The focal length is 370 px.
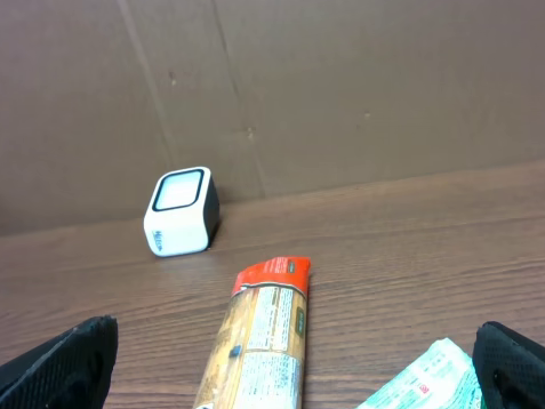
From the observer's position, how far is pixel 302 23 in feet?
1.73

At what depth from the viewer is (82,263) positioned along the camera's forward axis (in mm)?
600

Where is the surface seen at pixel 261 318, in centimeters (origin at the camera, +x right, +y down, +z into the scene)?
(-0.9, 9.9, 32.4)

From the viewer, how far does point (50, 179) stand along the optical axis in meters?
0.74

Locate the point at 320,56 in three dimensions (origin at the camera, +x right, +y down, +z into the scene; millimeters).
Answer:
(72, -218, 541)

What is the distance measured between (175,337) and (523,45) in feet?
1.89

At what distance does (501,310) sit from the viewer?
309 millimetres

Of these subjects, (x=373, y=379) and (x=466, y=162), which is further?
(x=466, y=162)

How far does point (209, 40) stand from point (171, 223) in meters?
0.28

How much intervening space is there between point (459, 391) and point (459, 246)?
209 millimetres

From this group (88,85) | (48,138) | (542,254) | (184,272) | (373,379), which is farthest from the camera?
(48,138)

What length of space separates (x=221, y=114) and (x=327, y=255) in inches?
11.91

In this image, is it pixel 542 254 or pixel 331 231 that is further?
pixel 331 231

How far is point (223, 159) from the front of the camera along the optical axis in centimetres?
64.5

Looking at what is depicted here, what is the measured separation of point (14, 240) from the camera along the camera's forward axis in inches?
30.36

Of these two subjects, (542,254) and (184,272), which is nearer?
(542,254)

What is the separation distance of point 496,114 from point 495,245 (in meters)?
0.24

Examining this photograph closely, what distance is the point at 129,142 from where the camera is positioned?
2.184 feet

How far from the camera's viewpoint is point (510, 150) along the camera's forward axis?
0.54 meters

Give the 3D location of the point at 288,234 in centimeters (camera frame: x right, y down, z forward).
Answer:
(2.4, 4.3, 52.3)

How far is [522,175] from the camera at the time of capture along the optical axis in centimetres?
51.0

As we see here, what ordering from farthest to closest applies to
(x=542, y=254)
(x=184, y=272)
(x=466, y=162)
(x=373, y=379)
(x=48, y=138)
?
(x=48, y=138) > (x=466, y=162) > (x=184, y=272) > (x=542, y=254) > (x=373, y=379)

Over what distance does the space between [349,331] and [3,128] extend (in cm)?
72.0
